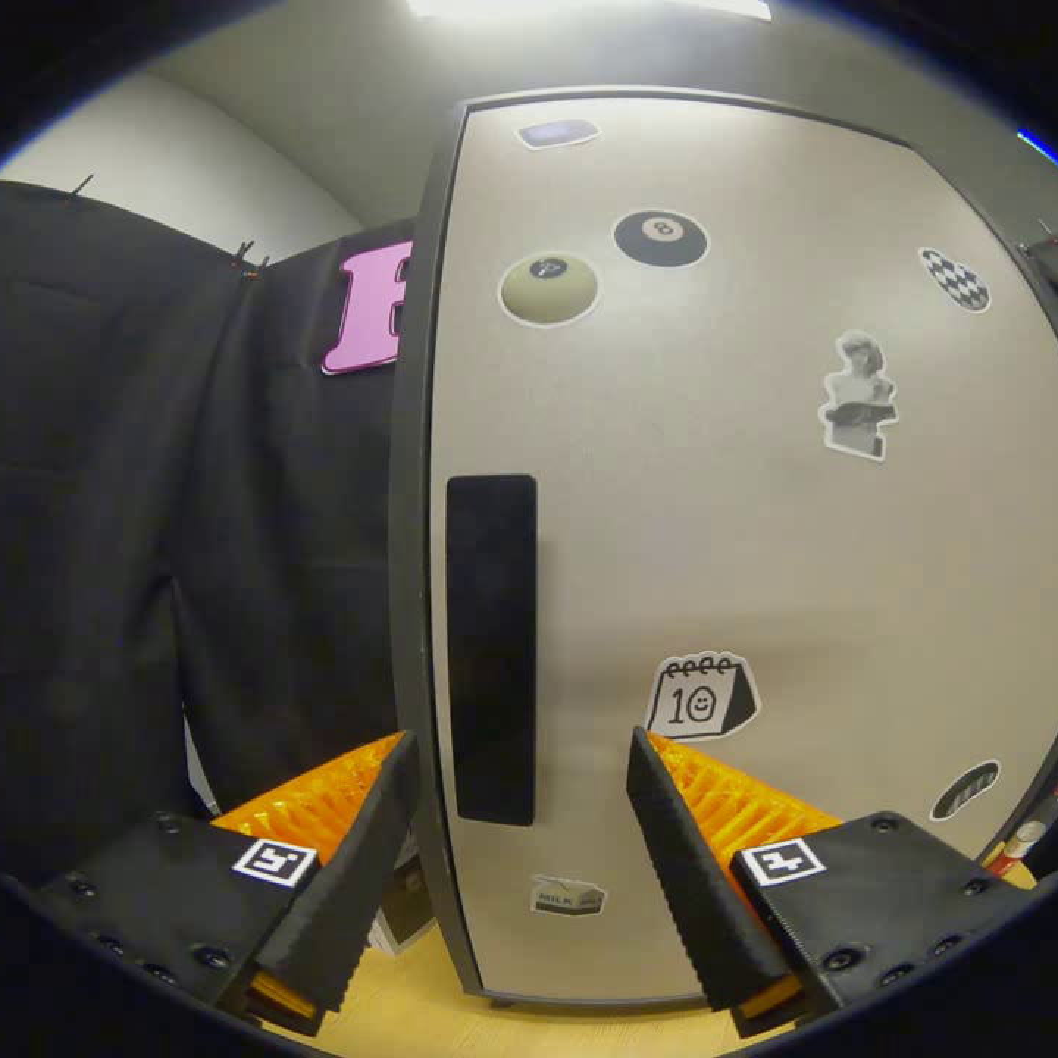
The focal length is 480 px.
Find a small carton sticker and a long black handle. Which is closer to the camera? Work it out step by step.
Small carton sticker: pixel (567, 895), depth ≈ 18.9 cm
Long black handle: pixel (492, 647), depth ≈ 15.4 cm
Compare the depths: 15.4 < 18.9
Closer to the camera: long black handle
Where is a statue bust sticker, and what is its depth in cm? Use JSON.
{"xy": [860, 397], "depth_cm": 15.5}
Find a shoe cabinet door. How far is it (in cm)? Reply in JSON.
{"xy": [832, 588], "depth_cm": 16.1}
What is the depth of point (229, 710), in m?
0.822
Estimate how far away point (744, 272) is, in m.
0.162
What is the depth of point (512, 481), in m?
0.150
